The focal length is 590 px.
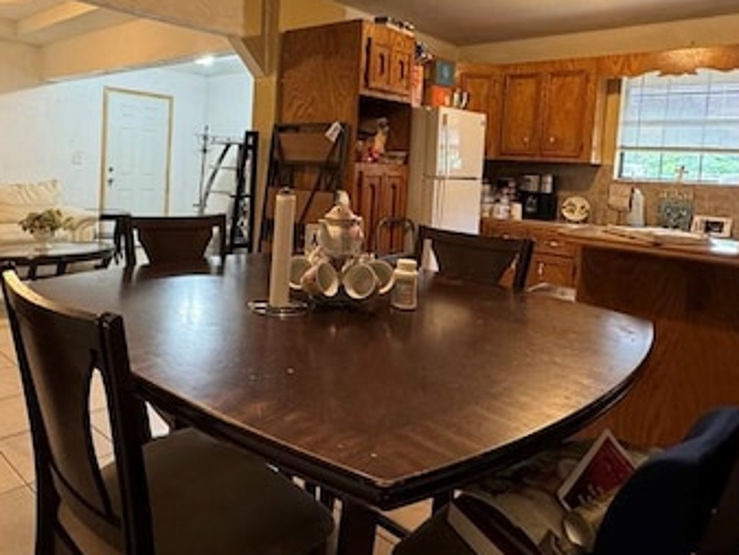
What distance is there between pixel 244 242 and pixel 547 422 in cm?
387

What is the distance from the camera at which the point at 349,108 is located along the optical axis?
11.6 ft

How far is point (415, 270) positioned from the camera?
1.82 metres

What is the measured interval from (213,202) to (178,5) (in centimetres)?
516

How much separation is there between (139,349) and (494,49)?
5106 mm

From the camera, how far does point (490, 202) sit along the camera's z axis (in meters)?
5.35

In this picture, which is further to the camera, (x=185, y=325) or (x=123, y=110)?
(x=123, y=110)

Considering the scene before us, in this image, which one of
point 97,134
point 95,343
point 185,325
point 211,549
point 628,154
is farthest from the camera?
point 97,134

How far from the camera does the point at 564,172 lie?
208 inches

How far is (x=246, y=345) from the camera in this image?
1.29 meters

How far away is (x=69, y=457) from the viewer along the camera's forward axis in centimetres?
105

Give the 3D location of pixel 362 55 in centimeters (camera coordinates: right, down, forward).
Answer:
(-5, -136, 347)

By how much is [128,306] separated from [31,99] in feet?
19.7

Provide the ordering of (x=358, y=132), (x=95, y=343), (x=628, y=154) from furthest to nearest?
(x=628, y=154), (x=358, y=132), (x=95, y=343)

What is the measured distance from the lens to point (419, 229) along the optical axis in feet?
8.52

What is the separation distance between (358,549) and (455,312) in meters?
0.87

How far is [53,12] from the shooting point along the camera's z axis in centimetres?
484

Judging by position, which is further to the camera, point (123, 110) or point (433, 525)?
point (123, 110)

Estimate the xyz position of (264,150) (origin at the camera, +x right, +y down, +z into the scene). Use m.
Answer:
(-0.76, -0.91, 4.03)

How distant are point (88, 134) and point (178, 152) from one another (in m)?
1.35

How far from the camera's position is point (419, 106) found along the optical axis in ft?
13.8

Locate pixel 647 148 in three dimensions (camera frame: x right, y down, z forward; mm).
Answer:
(2098, -1046, 4911)
